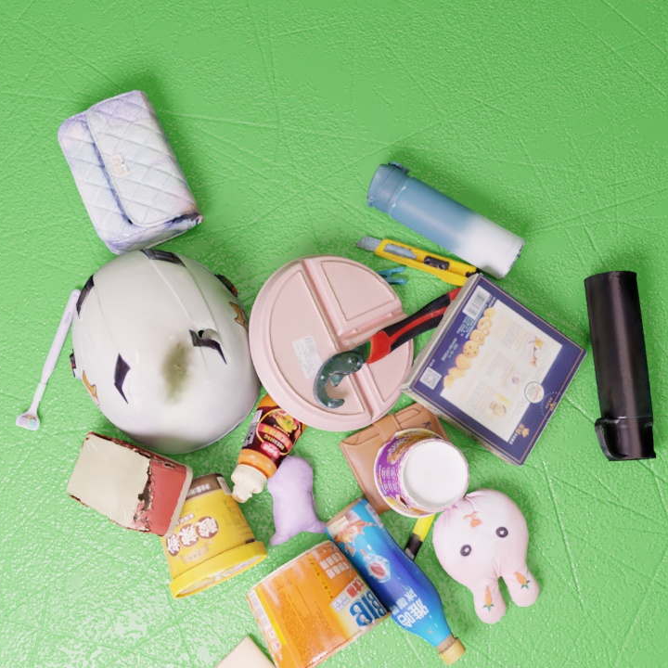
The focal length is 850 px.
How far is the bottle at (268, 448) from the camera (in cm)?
104.0
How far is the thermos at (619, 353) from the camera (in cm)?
109.9
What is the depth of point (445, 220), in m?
1.098
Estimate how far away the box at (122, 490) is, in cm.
98.5
